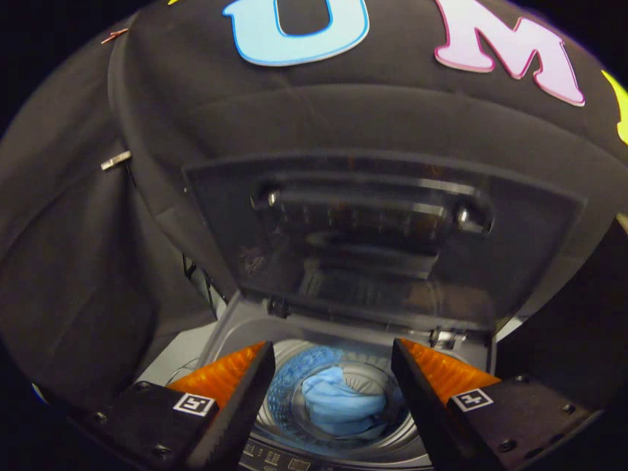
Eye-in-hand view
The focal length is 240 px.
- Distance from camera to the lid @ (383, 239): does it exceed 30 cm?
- no
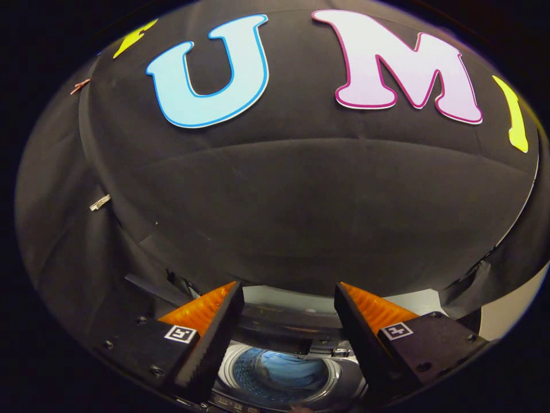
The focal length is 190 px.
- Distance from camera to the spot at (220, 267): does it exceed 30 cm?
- yes
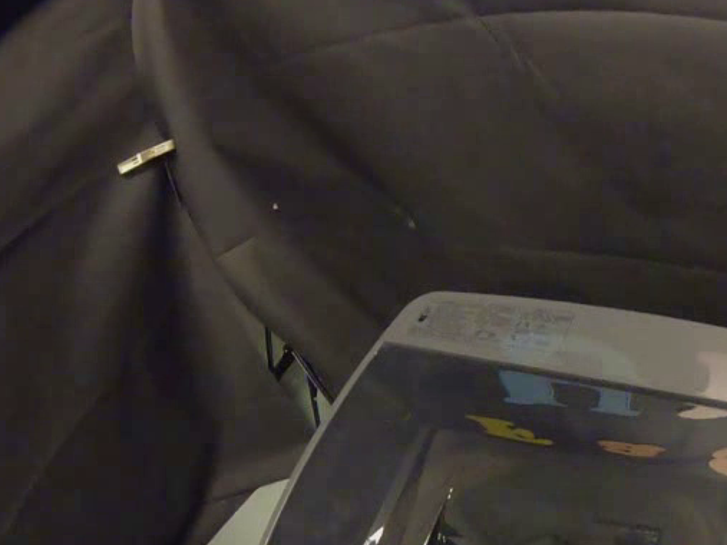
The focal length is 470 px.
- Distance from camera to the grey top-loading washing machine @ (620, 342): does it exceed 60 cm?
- no
